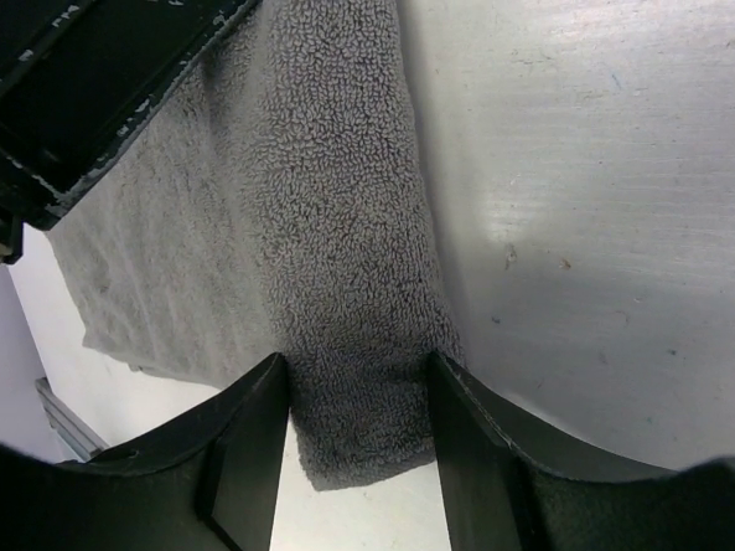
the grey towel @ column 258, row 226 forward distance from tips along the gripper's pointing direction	25 millimeters
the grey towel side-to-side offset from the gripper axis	Left 29 millimeters
